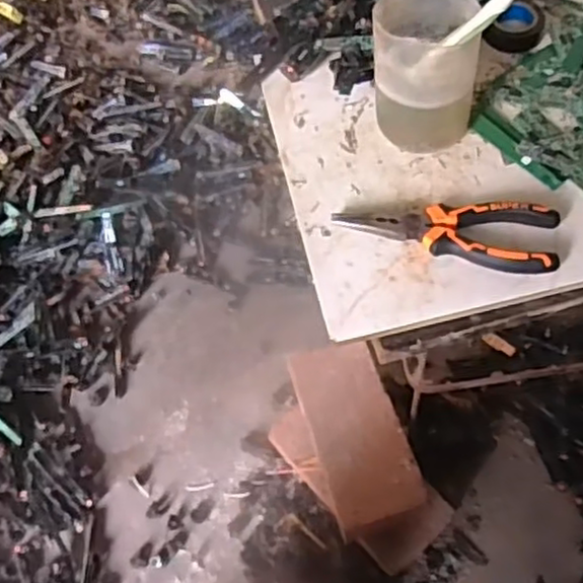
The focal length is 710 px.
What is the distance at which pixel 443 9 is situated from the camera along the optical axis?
0.499m

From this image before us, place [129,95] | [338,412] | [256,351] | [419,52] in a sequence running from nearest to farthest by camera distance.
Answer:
[419,52] → [338,412] → [256,351] → [129,95]

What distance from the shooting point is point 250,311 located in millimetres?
985

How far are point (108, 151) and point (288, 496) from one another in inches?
23.58

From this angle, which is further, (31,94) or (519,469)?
(31,94)

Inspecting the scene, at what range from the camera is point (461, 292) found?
47.7 cm

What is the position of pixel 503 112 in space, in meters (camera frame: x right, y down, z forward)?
(0.170, -0.144, 0.554)

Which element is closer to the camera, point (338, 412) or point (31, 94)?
point (338, 412)

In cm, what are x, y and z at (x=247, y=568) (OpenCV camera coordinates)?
(-4.8, 31.2, 81.5)

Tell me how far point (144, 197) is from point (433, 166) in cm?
62.1

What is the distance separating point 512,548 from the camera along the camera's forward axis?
2.600 ft

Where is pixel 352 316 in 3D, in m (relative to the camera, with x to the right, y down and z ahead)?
(0.041, 0.017, 0.474)

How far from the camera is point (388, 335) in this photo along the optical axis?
47.0 cm

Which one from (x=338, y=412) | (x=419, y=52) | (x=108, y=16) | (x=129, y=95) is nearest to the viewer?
(x=419, y=52)

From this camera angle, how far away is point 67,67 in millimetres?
1218

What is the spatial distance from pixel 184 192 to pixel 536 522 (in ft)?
2.171

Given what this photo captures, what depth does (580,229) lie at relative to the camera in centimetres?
49.4

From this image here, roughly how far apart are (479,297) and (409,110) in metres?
0.148

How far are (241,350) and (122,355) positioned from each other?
0.509ft

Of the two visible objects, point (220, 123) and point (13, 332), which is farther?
point (220, 123)

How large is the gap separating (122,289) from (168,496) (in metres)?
0.287

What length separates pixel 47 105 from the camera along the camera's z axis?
45.70 inches

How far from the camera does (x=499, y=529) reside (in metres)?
0.804
